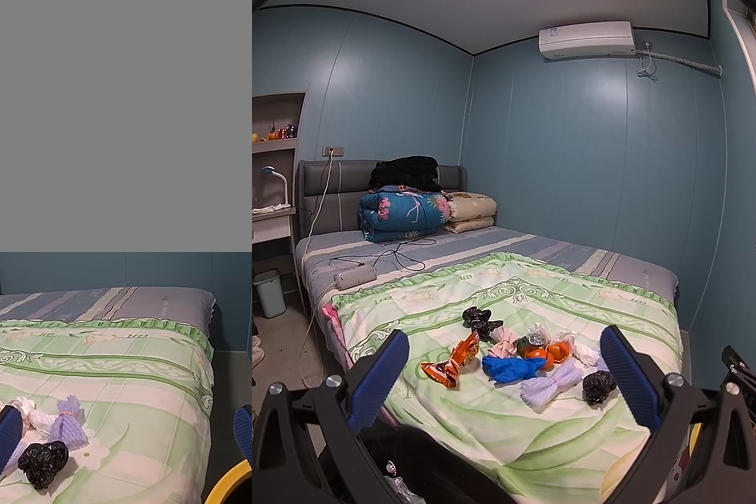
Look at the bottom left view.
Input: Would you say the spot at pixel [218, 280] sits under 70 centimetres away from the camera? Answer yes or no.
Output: no
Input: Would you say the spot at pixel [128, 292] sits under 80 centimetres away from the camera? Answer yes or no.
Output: no
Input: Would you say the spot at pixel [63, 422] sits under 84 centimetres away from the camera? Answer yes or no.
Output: yes
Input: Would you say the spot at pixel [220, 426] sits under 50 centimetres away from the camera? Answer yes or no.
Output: no
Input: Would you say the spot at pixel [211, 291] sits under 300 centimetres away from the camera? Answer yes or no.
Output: yes
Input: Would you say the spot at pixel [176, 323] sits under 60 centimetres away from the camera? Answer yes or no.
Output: no
